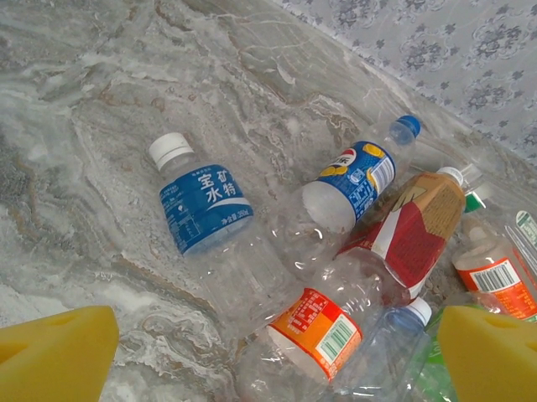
For someone opposite the camera, to bring the orange-labelled bottle at 317,322 closer to the blue-labelled white-capped bottle at 201,205, should I say move it to your right or left?
right

Counting objects from the left edge of the photo, would the orange-labelled bottle at 317,322 be counted before the blue-labelled white-capped bottle at 201,205?
no

